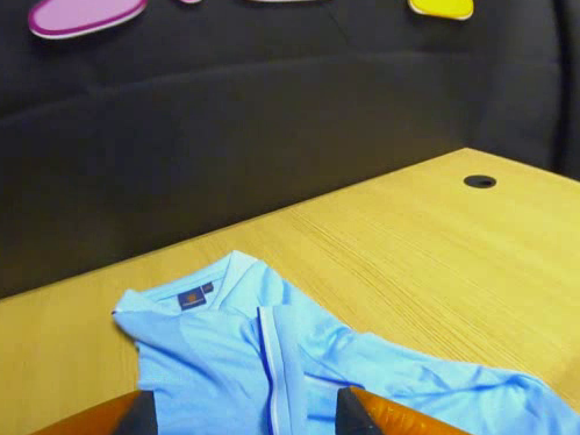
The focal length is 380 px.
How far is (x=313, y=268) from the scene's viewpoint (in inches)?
15.13

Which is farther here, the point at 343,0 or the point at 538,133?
the point at 538,133

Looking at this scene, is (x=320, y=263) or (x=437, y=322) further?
(x=320, y=263)

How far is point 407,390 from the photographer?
0.226 meters

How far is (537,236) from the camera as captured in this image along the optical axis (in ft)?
1.168

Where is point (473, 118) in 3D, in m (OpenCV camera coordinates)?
(0.331, -0.199, 0.583)

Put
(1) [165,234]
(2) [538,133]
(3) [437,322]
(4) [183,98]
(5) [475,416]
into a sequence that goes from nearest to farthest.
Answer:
1. (5) [475,416]
2. (3) [437,322]
3. (4) [183,98]
4. (1) [165,234]
5. (2) [538,133]

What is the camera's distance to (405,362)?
0.812 feet

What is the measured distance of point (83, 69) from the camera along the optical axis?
0.295m

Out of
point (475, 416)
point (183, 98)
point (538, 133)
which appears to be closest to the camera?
point (475, 416)

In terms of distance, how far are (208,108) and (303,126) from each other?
12.5cm

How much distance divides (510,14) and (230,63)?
58.2cm

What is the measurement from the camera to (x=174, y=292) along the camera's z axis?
381 millimetres

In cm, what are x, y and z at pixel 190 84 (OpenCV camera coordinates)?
(-10.2, -16.1, 35.9)

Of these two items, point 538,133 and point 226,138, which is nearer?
point 226,138

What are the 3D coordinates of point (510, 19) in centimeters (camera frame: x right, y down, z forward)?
(44.1, -42.8, 52.3)

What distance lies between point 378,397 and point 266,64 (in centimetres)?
38.1

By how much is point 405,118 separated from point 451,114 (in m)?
0.110

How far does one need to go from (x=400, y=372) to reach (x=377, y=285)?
4.58 inches

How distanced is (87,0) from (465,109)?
57.8 cm

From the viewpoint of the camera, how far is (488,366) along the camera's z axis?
22.5cm

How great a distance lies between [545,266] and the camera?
1.007 feet

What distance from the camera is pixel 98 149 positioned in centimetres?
35.2
